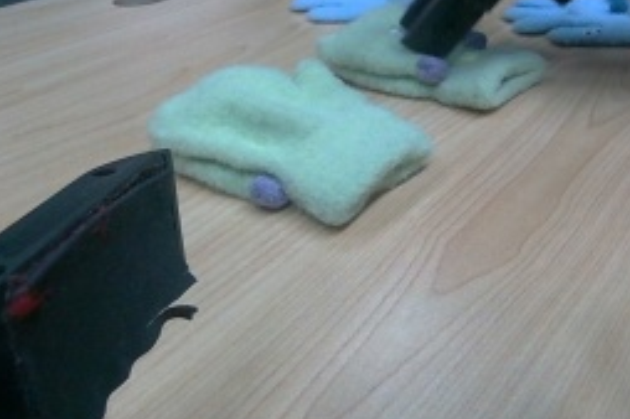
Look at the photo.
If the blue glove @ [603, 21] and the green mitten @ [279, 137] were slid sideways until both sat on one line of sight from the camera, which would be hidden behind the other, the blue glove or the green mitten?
the blue glove
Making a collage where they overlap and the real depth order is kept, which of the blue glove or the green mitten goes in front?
the green mitten
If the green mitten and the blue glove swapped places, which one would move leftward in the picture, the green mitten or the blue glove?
the blue glove
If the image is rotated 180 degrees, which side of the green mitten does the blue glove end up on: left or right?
left
